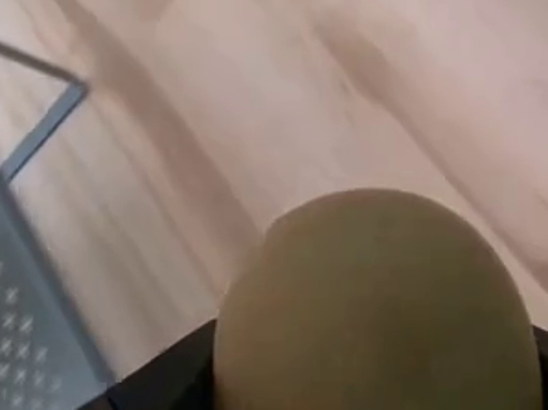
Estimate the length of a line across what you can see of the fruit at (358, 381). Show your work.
Actual size ≈ 4.5 cm
Edges: (216, 381), (541, 381)
Size in the image = 541 − 216 = 325 px
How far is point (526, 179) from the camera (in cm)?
33.2
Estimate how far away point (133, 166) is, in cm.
43.7
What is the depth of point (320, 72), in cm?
38.5
